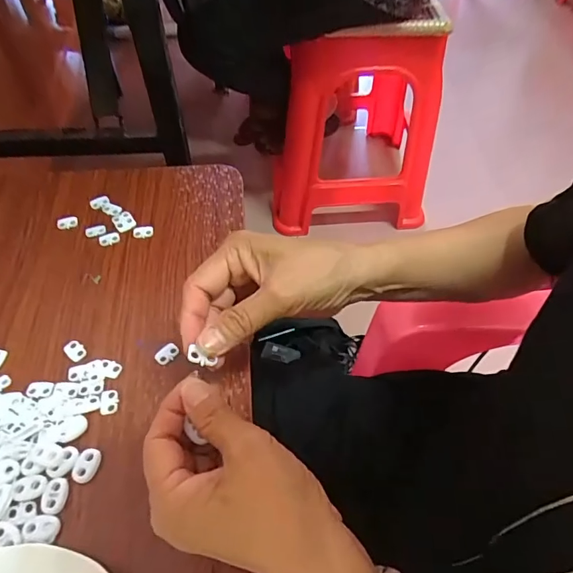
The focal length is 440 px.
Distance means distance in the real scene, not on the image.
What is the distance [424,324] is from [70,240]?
13.79 inches

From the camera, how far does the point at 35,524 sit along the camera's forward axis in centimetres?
28.6

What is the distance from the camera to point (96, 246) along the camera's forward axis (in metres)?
0.425

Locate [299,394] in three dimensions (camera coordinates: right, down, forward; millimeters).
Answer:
(13, 112, 459)

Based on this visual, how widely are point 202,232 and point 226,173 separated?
0.087 meters

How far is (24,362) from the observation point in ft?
1.173

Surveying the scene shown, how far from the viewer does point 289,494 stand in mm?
204

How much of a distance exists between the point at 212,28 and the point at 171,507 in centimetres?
83.3

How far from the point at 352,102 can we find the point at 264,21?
544 mm

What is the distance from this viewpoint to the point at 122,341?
1.217 feet

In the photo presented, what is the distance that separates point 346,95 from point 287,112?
37.0 centimetres

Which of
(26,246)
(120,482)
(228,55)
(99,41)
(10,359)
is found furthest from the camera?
(228,55)

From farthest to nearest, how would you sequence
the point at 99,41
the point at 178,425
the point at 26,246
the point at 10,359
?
the point at 99,41 → the point at 26,246 → the point at 10,359 → the point at 178,425

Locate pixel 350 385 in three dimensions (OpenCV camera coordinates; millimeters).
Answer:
(68, 105, 470)

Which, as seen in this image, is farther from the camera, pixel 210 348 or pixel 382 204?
pixel 382 204

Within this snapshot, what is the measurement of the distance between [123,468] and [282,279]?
0.595ft

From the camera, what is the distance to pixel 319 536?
0.653ft

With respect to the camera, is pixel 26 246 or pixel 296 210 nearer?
pixel 26 246

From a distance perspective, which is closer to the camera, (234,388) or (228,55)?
(234,388)

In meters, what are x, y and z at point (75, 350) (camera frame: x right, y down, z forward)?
(-0.172, 0.052, 0.362)

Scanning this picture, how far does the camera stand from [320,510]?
0.207 metres

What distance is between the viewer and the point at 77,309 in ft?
1.265

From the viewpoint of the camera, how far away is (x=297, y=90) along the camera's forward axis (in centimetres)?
92.9
